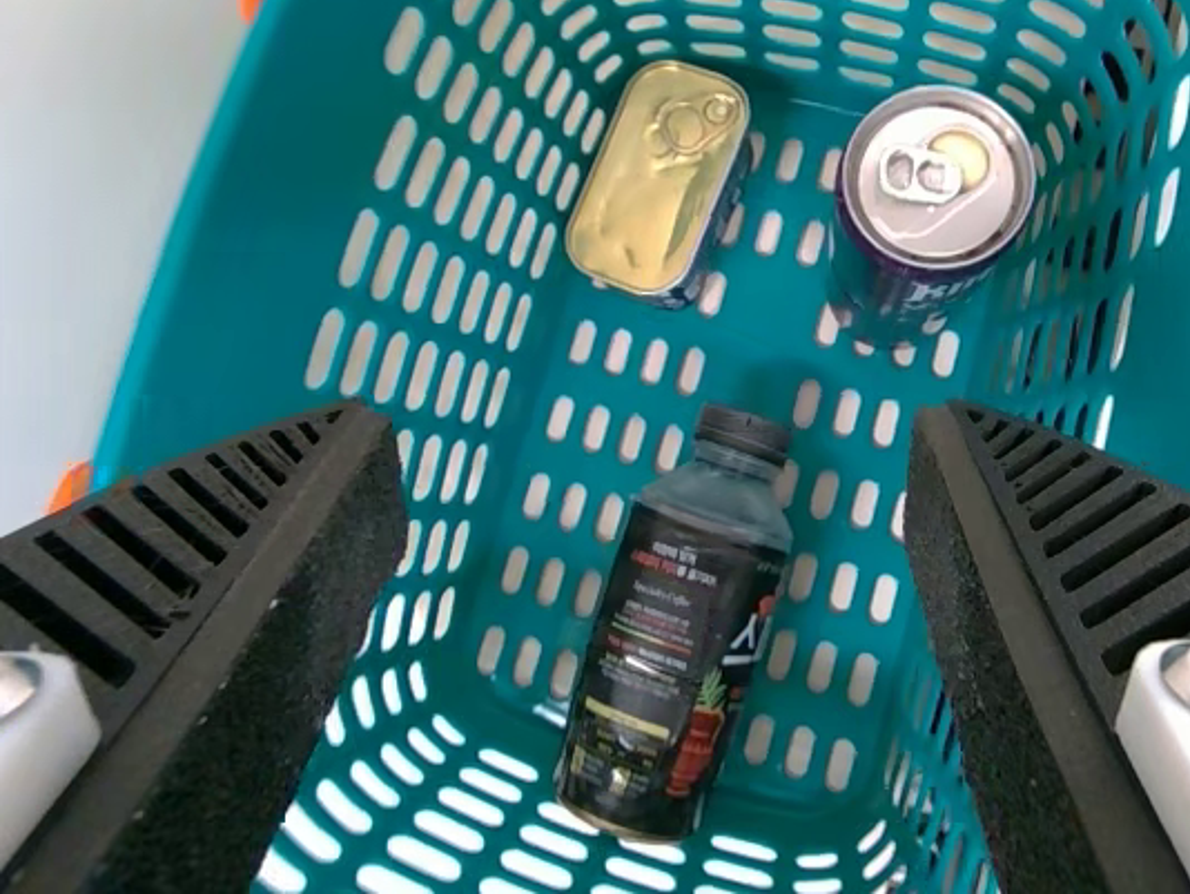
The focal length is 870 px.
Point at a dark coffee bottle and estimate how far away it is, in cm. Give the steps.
Pixel: (667, 663)
Edges: (613, 832), (747, 414)
Apparent span = √((747 − 613)² + (832 − 414)²) = 439 px
Physical span ≈ 16.1 cm
Depth = focal length × physical span / apparent span = 870 × 16.1 / 439 = 31.9 cm
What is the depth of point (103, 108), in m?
0.43
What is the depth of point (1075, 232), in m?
0.30
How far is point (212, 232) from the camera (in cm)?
22.2
